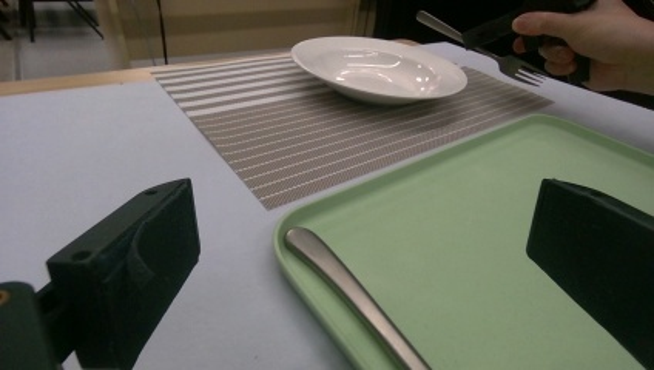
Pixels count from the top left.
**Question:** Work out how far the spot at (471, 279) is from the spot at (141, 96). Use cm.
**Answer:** 34.8

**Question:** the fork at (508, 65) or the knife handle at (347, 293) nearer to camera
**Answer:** knife handle

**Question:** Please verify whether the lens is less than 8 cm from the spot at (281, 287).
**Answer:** No

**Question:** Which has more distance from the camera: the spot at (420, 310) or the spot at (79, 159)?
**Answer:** spot at (79, 159)

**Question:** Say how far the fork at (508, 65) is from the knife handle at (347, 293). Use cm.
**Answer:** 39.8

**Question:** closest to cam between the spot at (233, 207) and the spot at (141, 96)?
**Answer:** spot at (233, 207)

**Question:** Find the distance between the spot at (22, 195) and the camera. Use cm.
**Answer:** 21.7

